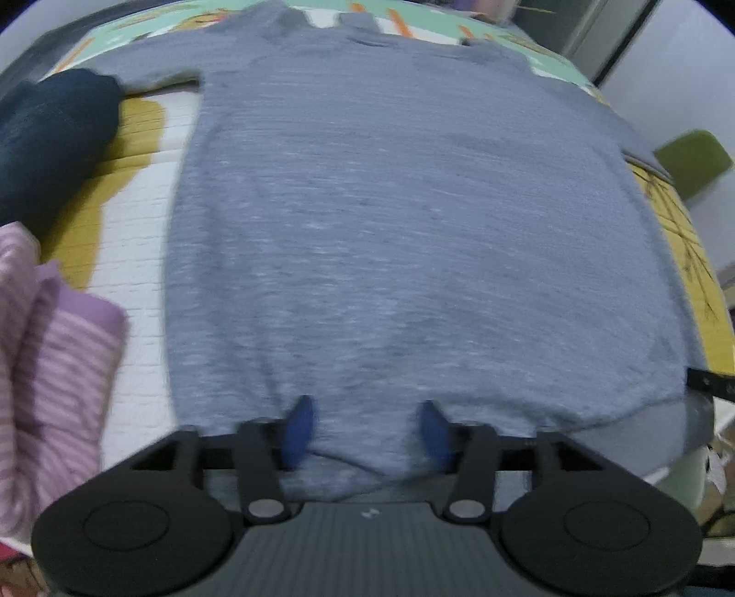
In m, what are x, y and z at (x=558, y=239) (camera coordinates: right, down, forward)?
(0.157, -0.072, 0.245)

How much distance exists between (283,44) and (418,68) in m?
0.156

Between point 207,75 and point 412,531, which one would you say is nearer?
point 412,531

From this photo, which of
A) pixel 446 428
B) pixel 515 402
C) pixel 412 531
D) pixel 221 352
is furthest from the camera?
pixel 515 402

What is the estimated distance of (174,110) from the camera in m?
0.237

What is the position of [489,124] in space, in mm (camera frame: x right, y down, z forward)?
(123, -203, 287)

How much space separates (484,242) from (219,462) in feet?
0.685

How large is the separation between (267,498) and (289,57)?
389 mm

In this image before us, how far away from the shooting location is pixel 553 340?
206 mm

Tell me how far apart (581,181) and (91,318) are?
1.411 ft

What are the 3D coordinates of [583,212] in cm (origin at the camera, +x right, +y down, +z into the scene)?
(20.6, -10.8, 26.7)

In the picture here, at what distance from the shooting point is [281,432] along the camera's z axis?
10.0cm

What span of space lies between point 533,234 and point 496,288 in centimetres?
7.1

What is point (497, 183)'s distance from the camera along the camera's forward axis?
0.252 metres

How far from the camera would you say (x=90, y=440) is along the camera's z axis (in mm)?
135

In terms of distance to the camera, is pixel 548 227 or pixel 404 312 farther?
pixel 548 227

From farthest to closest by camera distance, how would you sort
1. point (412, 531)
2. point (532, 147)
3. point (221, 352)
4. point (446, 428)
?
point (532, 147) > point (221, 352) > point (446, 428) > point (412, 531)

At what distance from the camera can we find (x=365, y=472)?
155mm

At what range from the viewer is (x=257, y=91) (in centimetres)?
24.7

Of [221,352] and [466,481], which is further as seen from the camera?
[221,352]

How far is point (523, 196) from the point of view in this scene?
25.4 centimetres

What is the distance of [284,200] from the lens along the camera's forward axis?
0.676 ft

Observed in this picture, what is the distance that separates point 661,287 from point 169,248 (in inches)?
16.81
